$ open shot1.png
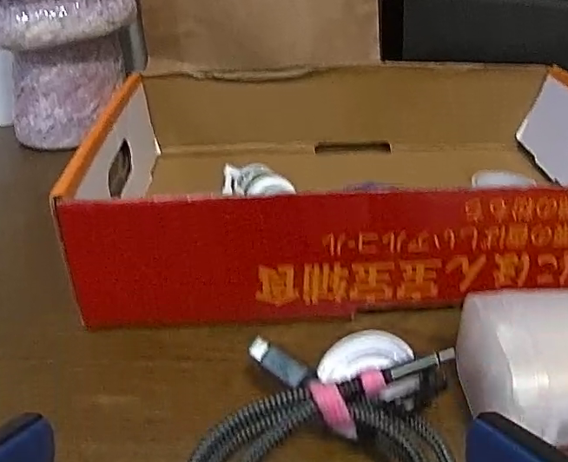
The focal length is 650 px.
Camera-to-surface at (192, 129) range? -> 49.7 cm
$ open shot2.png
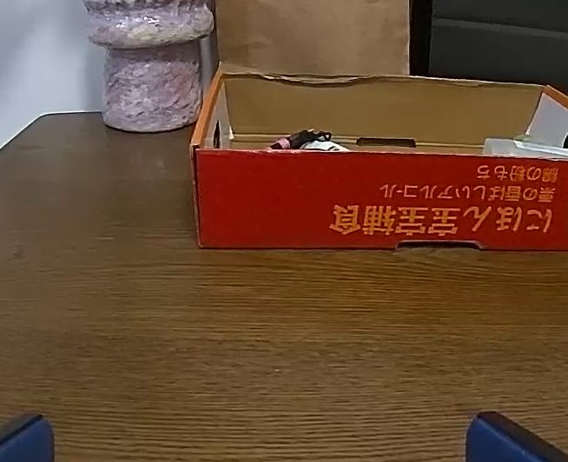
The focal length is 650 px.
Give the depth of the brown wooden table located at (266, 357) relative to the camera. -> 32.9 cm
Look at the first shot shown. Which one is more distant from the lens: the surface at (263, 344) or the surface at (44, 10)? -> the surface at (44, 10)
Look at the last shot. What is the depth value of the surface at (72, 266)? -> 41.1 cm
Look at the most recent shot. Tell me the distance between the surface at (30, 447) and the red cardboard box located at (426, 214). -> 34.2 cm
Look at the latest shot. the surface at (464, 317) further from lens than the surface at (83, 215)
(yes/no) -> no
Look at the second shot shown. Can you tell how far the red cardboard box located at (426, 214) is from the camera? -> 42.3 cm
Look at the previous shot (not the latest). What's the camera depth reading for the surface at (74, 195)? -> 29.1 cm
